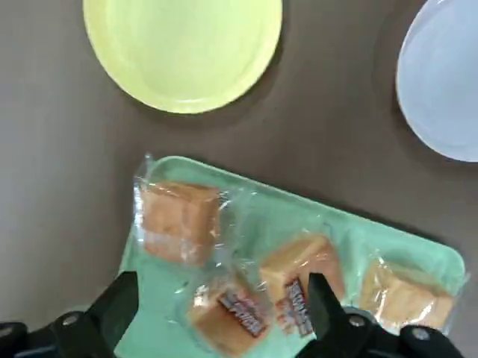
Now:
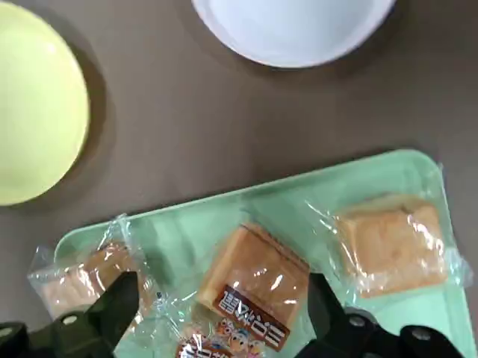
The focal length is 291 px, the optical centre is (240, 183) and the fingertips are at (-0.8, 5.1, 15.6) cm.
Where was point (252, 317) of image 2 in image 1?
[301, 307]
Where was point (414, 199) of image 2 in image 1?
[437, 285]
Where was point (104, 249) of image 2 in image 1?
[204, 190]
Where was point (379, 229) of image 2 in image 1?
[410, 295]
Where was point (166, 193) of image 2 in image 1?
[273, 174]
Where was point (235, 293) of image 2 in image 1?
[299, 284]
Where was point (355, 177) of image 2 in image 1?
[404, 243]
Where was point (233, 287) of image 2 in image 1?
[299, 277]
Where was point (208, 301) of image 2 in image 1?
[279, 281]
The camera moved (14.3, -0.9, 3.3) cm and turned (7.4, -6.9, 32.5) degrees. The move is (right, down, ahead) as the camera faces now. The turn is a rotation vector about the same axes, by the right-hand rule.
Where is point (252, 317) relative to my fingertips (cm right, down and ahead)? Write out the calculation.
Match in image 1: (301, 307)
Lens distortion: small
With the camera's turn undone = (301, 307) rotated by (-7.4, 6.9, -32.5) degrees = (417, 290)
Shift in x = 417 - 252 = 165 px
Pixels from centre = 417 - 240 = 177 px
Depth = (focal length * move right - pixels from centre * move ahead) / shift = (291 * 14.3 - 177 * 3.3) / 165 = (4161.3 - 584.1) / 165 = 3577.2 / 165 = 21.7 cm
Right of the camera = (x - centre x) * depth / focal length = (252 - 240) * 21.7 / 291 = 0.9 cm
Down from the camera = (y - centre y) * depth / focal length = (317 - 183) * 21.7 / 291 = 10.0 cm
Offset = (right, down, depth) - fingertips = (0.9, 10.0, 21.7) - (-0.8, 5.1, 15.6) = (1.7, 4.9, 6.1) cm
Would closing now pinch that exact spot? no
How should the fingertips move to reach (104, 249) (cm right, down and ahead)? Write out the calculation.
Match in image 1: (204, 190)
Lens distortion: small
With the camera's turn undone = (204, 190) rotated by (-7.4, 6.9, -32.5) degrees = (257, 235)
Shift in x = 257 - 104 = 153 px
Pixels from centre = 257 - 240 = 17 px
Depth = (focal length * move right - pixels from centre * move ahead) / shift = (291 * 14.3 - 17 * 3.3) / 153 = (4161.3 - 56.1) / 153 = 4105.2 / 153 = 26.8 cm
Right of the camera = (x - centre x) * depth / focal length = (104 - 240) * 26.8 / 291 = -12.5 cm
Down from the camera = (y - centre y) * depth / focal length = (249 - 183) * 26.8 / 291 = 6.1 cm
Offset = (right, down, depth) - fingertips = (-12.5, 6.1, 26.8) - (-0.8, 5.1, 15.6) = (-11.7, 1.0, 11.2) cm
Would closing now pinch that exact spot? no
